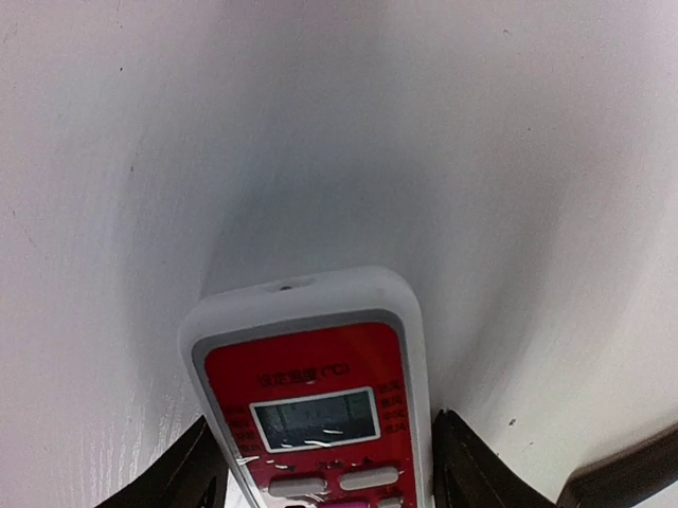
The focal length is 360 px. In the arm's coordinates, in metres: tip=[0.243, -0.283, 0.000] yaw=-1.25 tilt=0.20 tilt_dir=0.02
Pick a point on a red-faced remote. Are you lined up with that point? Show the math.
Red-faced remote: at (308, 361)
Spot straight below the gripper: (328, 434)
Offset right in the picture ≈ -0.005 m
Offset up in the picture ≈ 0.035 m
Picture right, in the arm's axes = (cos(yaw), sin(yaw)) = (cos(-1.25), sin(-1.25)) = (0.315, -0.949)
Picture up, in the arm's axes = (-sin(yaw), cos(yaw)) = (0.949, 0.315)
Move = offset right × picture right + offset up × picture up = -0.005 × (0.315, -0.949) + 0.035 × (0.949, 0.315) = (0.032, 0.016) m
Target = tip + move = (0.243, -0.283) + (0.032, 0.016) = (0.275, -0.267) m
Length of the move = √(0.032² + 0.016²) = 0.036 m
Lined up (within 0.02 m)? 0.036 ≥ 0.02, so no
